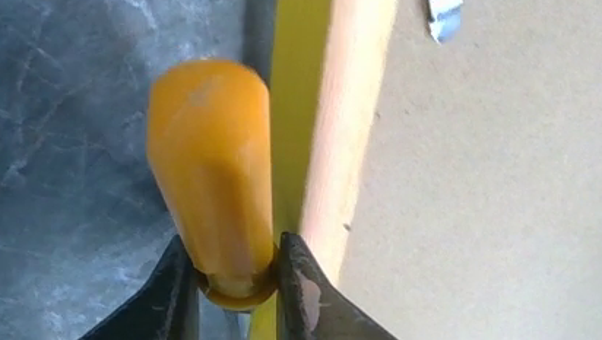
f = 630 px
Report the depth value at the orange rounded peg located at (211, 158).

8.2 cm

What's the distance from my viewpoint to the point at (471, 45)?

15.7 cm

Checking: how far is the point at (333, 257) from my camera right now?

16.8 cm

